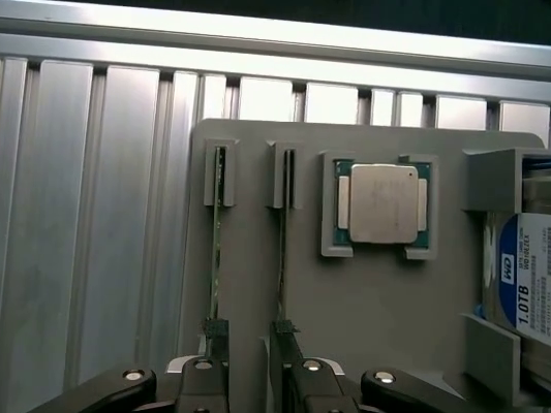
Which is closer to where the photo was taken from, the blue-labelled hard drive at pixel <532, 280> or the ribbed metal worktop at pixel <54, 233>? The blue-labelled hard drive
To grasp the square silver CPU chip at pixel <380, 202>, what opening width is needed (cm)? Approx. 3.8 cm
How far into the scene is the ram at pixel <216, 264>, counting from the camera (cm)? Approx. 21.7 cm
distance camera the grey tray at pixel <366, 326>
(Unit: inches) Approx. 9.1 in
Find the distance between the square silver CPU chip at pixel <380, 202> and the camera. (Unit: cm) Approx. 22.1 cm
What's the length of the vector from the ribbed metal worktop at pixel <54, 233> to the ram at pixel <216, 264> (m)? Approx. 0.099 m
